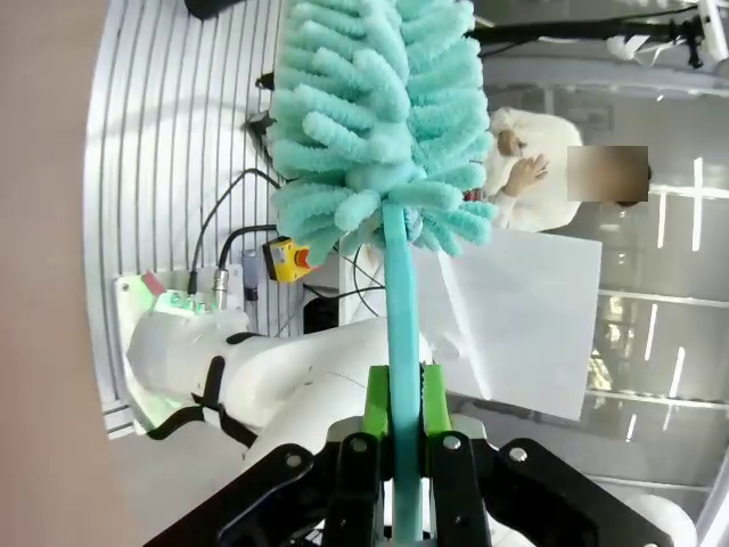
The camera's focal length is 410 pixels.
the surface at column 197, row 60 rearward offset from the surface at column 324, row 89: 44.5 cm.
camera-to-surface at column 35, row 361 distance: 29.6 cm.
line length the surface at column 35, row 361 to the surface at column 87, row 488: 15.4 cm.
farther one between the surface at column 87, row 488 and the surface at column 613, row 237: The surface at column 613, row 237.
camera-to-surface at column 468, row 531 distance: 7.2 cm.
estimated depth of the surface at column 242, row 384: 42.0 cm.
